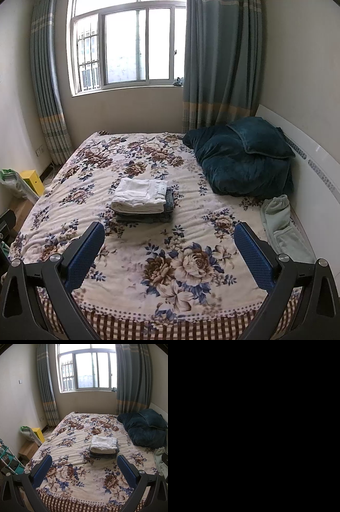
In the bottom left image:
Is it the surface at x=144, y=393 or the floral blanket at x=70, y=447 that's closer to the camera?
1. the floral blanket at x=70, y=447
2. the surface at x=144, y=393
1
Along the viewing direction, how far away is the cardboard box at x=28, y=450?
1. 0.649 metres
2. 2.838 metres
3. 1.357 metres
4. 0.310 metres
3
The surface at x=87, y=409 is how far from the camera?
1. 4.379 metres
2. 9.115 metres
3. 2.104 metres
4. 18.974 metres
3
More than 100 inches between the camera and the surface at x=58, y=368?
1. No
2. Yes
1
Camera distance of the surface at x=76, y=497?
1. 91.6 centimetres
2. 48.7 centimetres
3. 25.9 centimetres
2
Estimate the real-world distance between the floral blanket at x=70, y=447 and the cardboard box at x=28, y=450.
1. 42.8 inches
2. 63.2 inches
1
